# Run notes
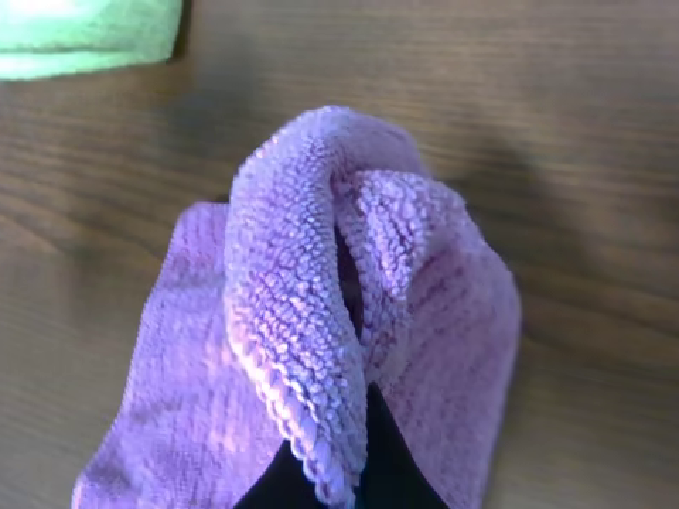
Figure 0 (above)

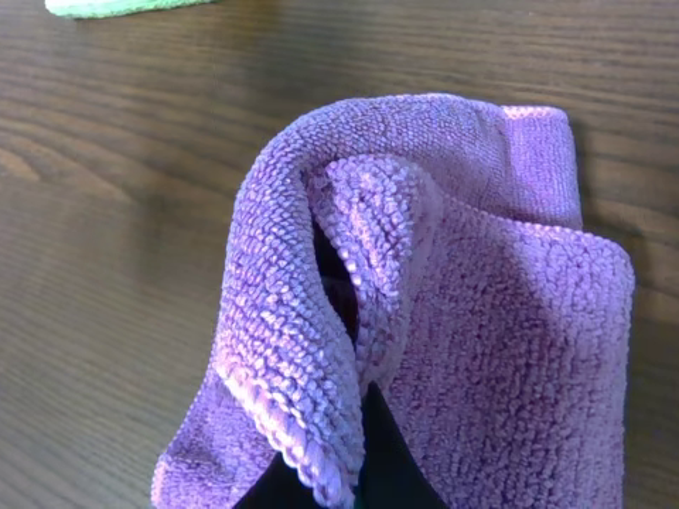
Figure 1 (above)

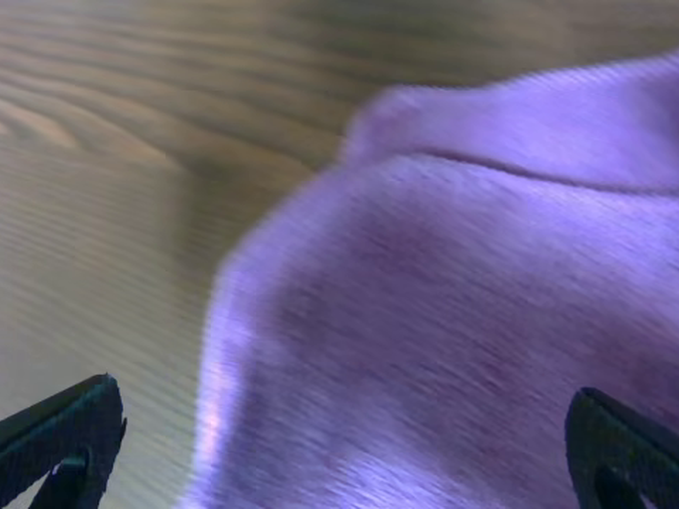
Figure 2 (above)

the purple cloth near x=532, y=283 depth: 13.5 cm
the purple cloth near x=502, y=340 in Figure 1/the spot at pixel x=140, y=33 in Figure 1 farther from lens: the spot at pixel x=140, y=33 in Figure 1
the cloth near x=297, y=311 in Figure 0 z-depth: 8.5 cm
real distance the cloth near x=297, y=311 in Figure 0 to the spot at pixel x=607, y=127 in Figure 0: 20.3 cm
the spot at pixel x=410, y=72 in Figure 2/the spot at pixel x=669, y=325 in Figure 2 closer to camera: the spot at pixel x=669, y=325 in Figure 2
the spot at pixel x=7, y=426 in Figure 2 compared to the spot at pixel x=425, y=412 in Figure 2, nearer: the spot at pixel x=7, y=426 in Figure 2
